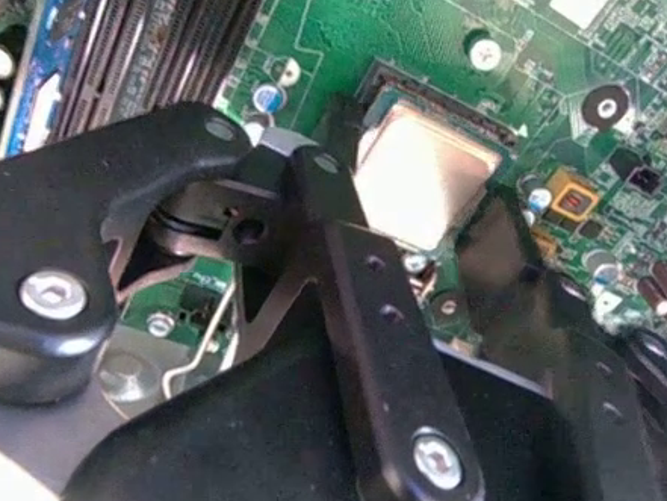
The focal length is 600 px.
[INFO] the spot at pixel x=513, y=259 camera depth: 13 centimetres
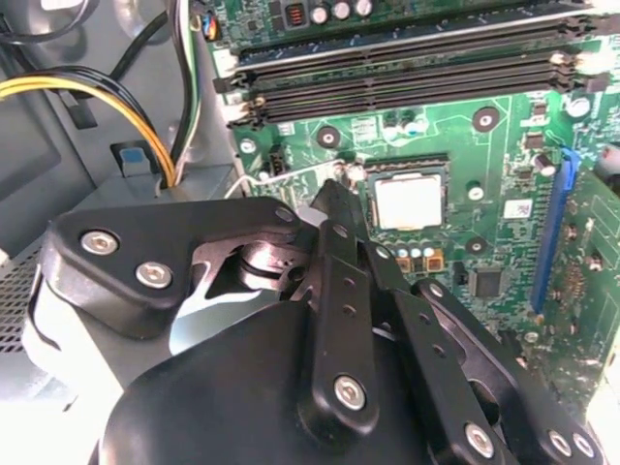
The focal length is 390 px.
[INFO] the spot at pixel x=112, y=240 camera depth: 7 centimetres
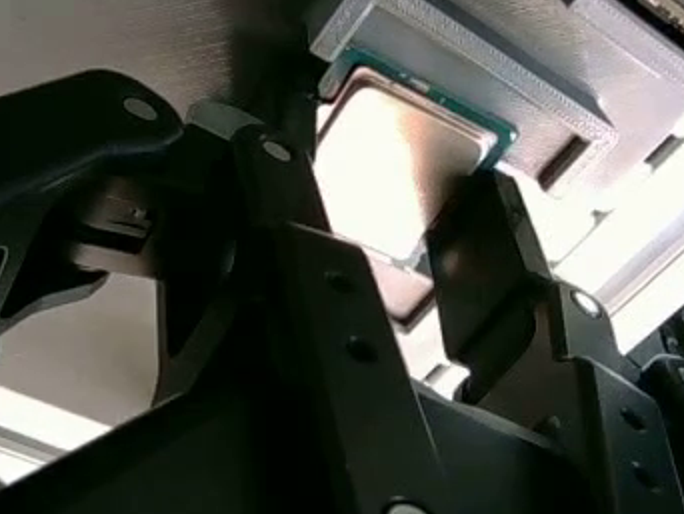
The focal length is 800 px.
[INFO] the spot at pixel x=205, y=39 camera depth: 14 centimetres
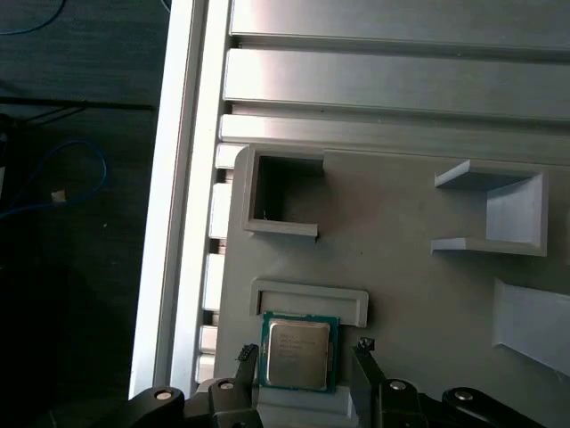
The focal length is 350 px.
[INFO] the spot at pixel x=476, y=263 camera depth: 18 centimetres
